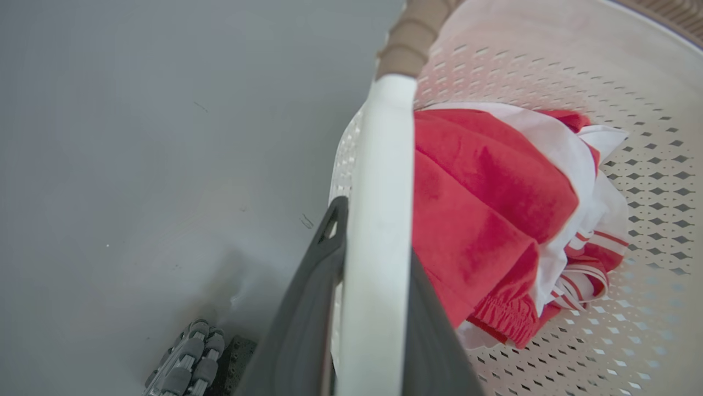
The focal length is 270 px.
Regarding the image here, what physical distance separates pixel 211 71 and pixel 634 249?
36.6 cm

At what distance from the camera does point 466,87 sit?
6.27 inches

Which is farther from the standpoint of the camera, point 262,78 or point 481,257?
point 262,78

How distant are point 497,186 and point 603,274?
144mm

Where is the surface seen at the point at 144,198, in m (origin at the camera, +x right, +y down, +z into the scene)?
(-0.172, 0.007, 0.219)

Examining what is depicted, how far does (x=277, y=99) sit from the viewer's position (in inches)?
8.83

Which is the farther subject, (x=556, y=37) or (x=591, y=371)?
(x=591, y=371)

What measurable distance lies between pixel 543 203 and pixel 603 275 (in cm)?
11.9

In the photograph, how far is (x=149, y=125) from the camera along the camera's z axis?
21.2 centimetres

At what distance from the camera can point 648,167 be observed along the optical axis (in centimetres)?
18.9

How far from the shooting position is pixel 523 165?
149mm

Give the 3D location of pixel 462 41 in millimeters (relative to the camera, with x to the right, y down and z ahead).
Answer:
(51, -67, 120)

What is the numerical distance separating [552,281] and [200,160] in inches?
10.95

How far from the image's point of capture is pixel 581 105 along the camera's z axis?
0.178 meters

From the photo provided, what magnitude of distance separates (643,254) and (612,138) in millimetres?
95

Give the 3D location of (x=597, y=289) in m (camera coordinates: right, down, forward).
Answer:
(0.198, 0.081, 0.208)

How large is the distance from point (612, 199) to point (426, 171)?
7.19 inches

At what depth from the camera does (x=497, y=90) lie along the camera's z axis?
6.49 inches

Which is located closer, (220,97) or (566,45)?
(566,45)

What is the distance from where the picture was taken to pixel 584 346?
0.193m

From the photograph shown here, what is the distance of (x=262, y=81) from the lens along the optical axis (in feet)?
0.716
